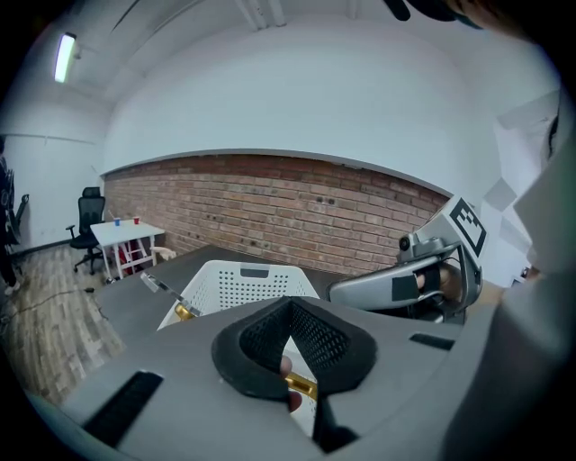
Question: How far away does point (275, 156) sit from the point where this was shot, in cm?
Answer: 80.4 cm

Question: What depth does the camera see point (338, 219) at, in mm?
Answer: 797 mm

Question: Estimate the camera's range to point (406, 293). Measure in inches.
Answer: 3.3 in

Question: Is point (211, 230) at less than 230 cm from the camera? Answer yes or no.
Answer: yes

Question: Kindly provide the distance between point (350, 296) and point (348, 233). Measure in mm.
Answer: 769 mm

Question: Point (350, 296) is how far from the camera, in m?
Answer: 0.102 m

